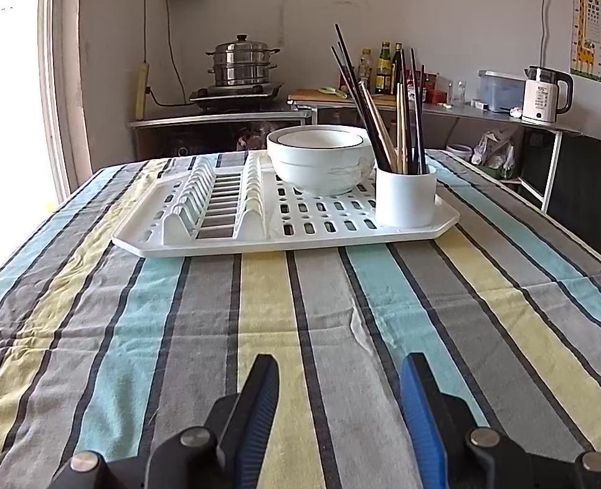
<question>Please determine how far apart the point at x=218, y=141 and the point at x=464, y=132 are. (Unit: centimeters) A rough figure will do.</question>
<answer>117 centimeters</answer>
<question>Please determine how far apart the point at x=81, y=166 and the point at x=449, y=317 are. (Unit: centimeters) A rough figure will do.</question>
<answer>133 centimeters</answer>
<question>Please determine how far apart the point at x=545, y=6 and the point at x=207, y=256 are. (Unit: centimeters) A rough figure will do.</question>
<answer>203 centimeters</answer>
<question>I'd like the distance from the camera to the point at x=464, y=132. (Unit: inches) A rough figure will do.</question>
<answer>67 inches</answer>
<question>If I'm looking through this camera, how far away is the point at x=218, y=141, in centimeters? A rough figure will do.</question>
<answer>157 centimeters</answer>
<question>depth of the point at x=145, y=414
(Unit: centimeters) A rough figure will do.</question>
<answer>20 centimeters</answer>
